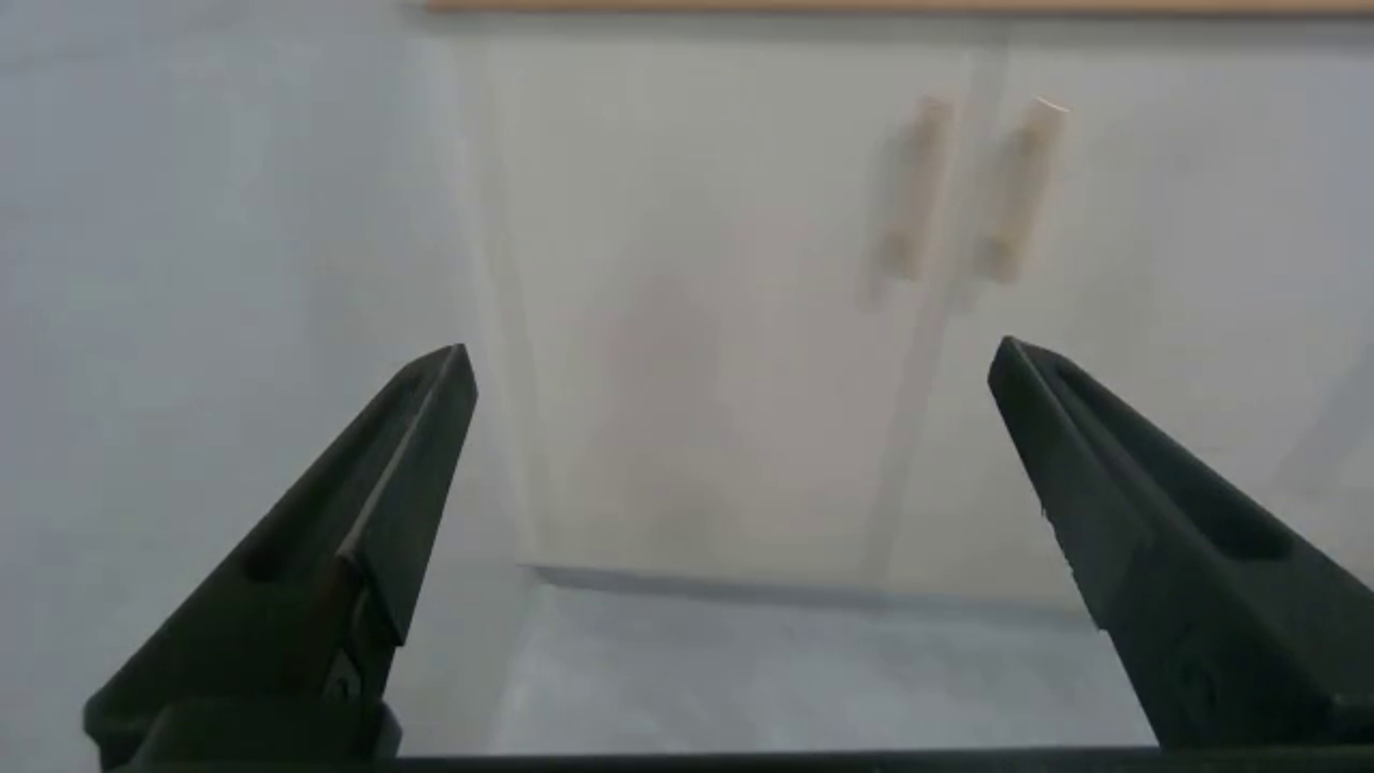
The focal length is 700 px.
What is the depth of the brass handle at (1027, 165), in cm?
53.8
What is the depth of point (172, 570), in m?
0.396
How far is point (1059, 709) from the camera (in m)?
0.892
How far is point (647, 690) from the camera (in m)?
0.903
